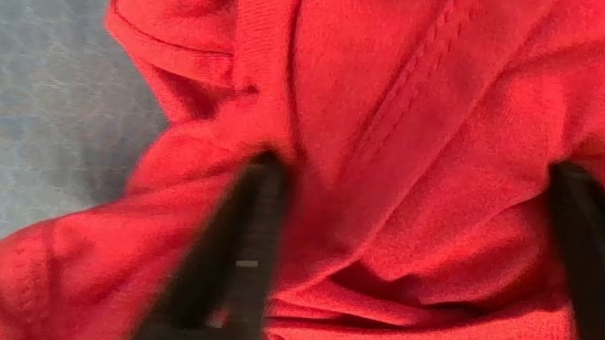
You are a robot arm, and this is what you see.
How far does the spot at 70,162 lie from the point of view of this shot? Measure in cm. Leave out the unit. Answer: 15.0
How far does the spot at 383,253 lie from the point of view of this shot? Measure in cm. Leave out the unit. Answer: 11.6
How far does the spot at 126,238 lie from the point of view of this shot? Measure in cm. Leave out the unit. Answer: 12.2
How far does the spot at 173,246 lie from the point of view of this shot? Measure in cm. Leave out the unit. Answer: 12.2
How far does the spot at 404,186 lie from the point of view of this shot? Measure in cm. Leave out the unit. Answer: 10.7
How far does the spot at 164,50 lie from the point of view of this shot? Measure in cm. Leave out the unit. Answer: 11.1
